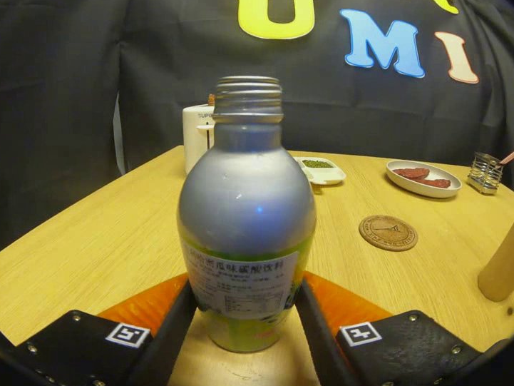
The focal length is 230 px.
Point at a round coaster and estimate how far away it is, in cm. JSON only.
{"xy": [387, 232], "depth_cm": 27.7}
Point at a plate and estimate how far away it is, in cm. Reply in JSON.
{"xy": [415, 187], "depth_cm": 39.5}
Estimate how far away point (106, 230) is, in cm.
26.7
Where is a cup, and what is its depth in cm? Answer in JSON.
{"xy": [197, 114], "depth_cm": 41.6}
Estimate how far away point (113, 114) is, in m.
0.758
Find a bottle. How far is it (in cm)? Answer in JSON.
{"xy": [248, 208], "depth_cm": 8.0}
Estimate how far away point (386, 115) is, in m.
0.685
